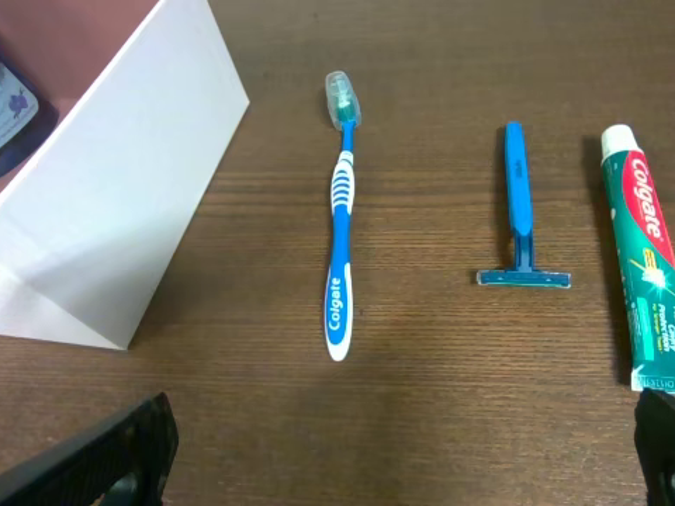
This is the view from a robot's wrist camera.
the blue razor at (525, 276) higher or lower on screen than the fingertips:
higher
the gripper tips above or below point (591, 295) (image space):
below
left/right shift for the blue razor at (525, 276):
right 2.4 in
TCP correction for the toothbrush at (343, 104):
left 1.3 in, then up 1.4 in
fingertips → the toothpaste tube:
5.8 in
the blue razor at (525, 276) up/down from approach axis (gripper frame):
down 1.2 in
